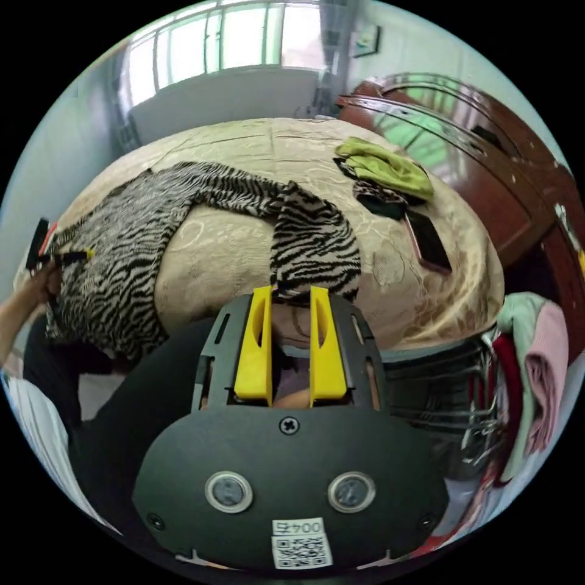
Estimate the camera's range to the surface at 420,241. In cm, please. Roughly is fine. 32
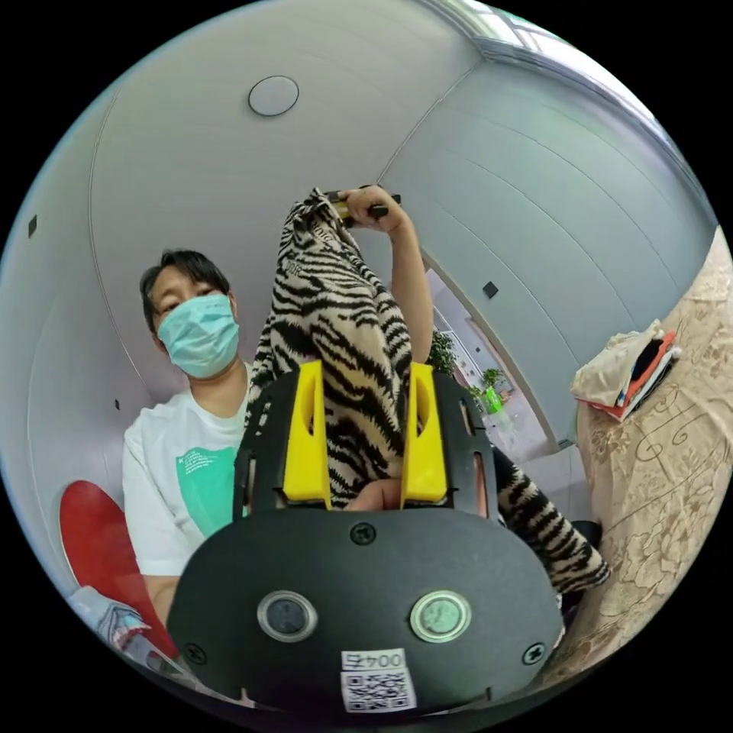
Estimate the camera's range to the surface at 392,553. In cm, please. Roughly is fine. 4
